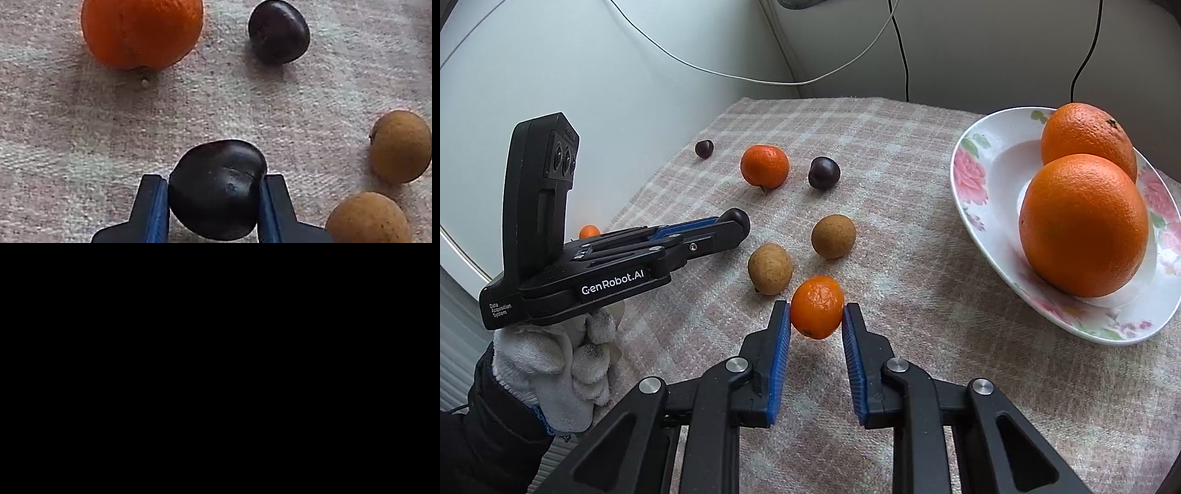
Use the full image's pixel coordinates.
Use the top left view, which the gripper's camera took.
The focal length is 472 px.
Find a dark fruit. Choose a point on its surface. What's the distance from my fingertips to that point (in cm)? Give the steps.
Where the fingertips would meet: at (212, 191), depth ≈ 13.1 cm
Dark fruit: at (218, 189), depth ≈ 11.5 cm
Forward = object depth - fingertip depth = 11.5 - 13.1 = -1.6 cm
Right of the fingertips ≈ 0.2 cm
Down from the fingertips ≈ -0.5 cm
Straight-line distance = √(forward² + right² + down²) = √((-1.6)² + 0.2² + (-0.5)²) = 1.7 cm
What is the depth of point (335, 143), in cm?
17.0
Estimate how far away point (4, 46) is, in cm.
15.4
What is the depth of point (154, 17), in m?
0.143
